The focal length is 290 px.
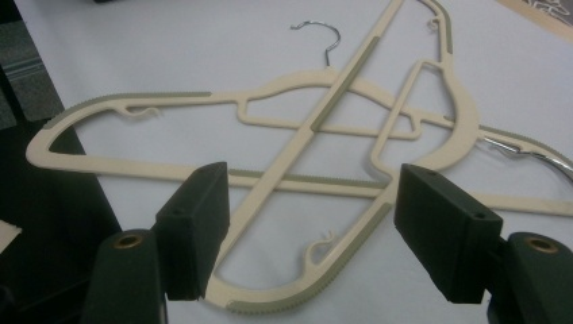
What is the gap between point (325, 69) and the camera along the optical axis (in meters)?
0.280

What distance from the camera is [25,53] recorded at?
1.159 m

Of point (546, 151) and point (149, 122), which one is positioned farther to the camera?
point (546, 151)

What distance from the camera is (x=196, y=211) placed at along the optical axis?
0.231 ft

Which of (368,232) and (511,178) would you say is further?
(511,178)

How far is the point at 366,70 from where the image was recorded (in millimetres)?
285

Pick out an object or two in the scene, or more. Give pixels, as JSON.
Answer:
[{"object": "crossed hangers", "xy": [318, 115]}]

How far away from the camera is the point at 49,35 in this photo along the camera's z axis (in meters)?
0.270

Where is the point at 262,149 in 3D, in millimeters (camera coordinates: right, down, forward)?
(-18, -10, 224)

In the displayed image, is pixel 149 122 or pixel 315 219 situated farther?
pixel 149 122

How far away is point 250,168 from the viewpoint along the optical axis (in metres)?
0.214

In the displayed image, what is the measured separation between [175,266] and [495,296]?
7.4 cm

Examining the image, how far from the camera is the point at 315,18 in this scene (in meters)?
0.325

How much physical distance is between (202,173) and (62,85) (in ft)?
0.742

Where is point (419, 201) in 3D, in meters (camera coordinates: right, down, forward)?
(0.039, 0.012, 0.086)

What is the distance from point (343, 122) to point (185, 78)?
0.142 m

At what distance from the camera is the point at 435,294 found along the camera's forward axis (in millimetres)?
179

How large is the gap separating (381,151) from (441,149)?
1.89 inches
